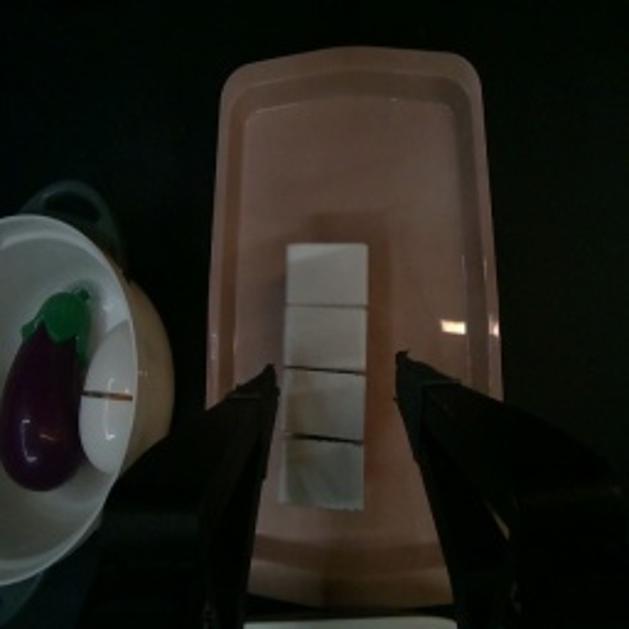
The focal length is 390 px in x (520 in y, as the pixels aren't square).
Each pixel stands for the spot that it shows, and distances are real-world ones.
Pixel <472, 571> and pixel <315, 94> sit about 8.6 inches from each other.
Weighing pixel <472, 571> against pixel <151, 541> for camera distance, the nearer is pixel <151, 541>.
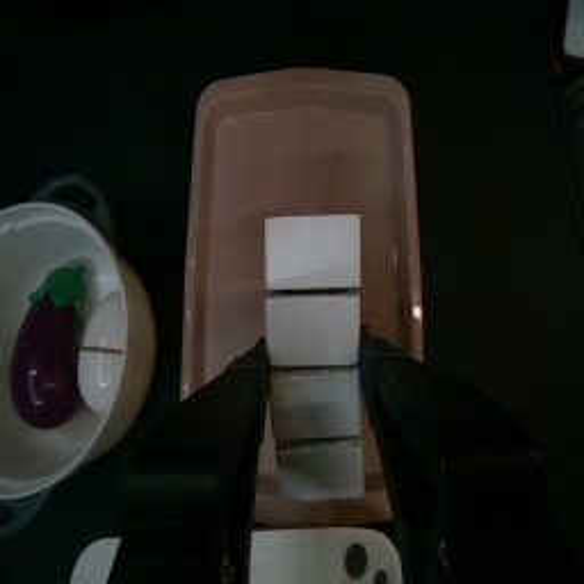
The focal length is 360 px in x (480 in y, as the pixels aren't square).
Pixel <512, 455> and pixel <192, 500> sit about 2.5 inches from each other.
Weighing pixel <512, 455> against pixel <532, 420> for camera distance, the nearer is pixel <512, 455>.
